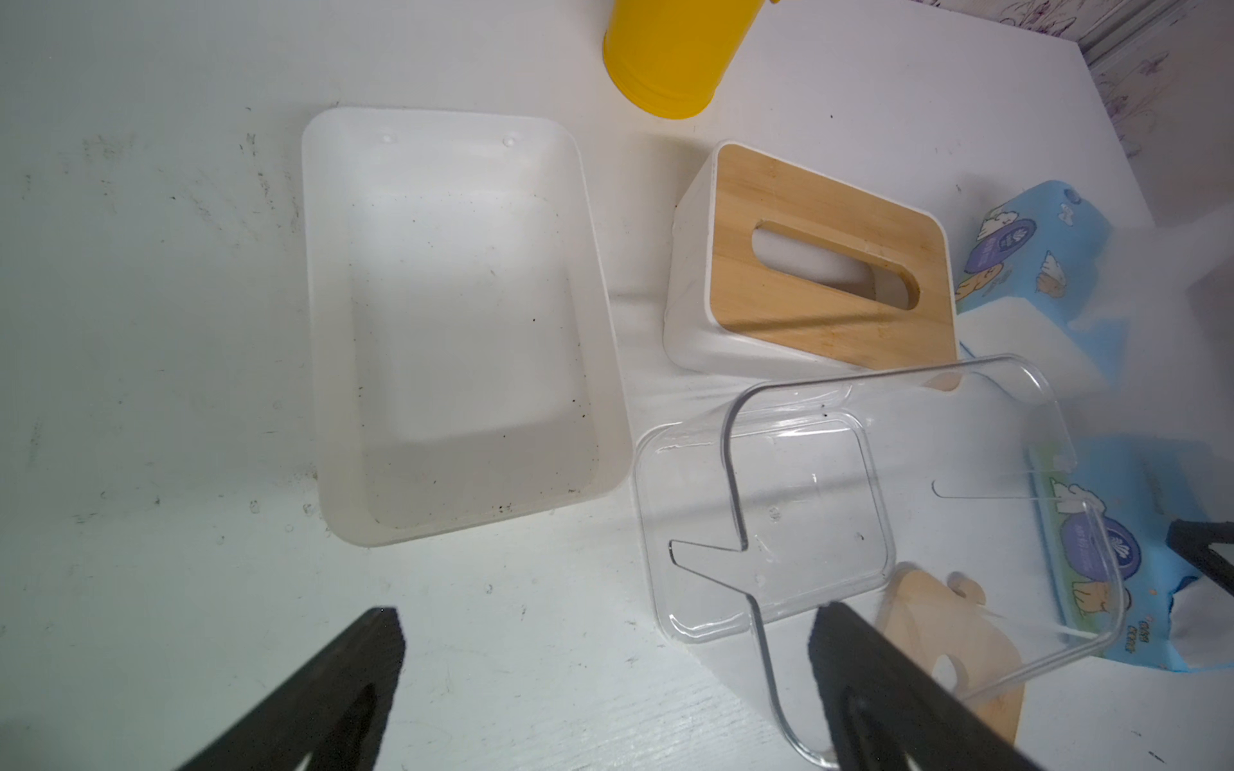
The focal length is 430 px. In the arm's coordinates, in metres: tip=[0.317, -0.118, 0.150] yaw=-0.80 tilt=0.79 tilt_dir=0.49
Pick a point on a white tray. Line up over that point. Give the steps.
White tray: pixel (473, 426)
Going straight down, the gripper lands at: (534, 560)
Offset right in the image ~ -0.036 m
Offset up in the image ~ 0.064 m
Image right, in the arm's axes = (cos(yaw), sin(yaw)) = (cos(-0.80), sin(-0.80)) = (0.697, -0.717)
Image up, in the arm's axes = (-sin(yaw), cos(yaw)) = (0.717, 0.697)
Move = offset right * image right + offset up * image up = -0.036 * (0.697, -0.717) + 0.064 * (0.717, 0.697) = (0.021, 0.070) m
Goal = tip + move = (0.317, -0.118) + (0.021, 0.070) = (0.338, -0.048) m
Length of the move = sqrt(0.021**2 + 0.070**2) = 0.073 m
Lined up before moving (within 0.02 m)? 0.073 >= 0.02, so no
